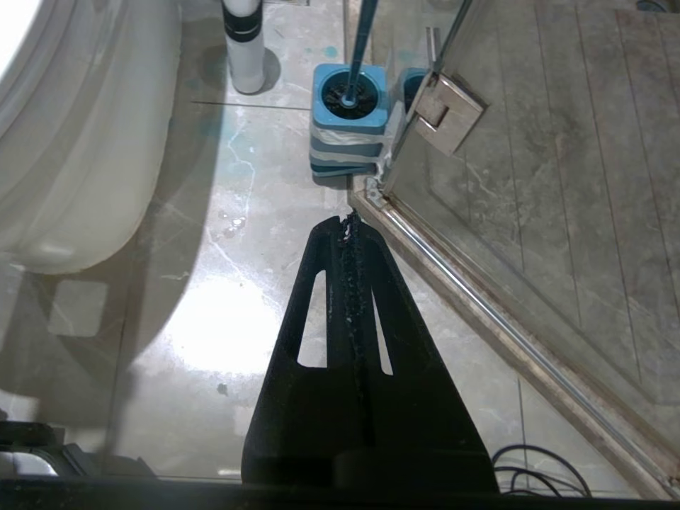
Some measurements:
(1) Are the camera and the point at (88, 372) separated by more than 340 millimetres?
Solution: yep
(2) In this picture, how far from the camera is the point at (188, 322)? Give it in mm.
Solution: 638
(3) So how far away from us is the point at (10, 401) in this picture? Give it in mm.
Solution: 582
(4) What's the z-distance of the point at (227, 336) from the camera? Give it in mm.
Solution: 637
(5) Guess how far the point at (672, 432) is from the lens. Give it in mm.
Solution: 586
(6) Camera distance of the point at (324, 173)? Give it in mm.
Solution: 691
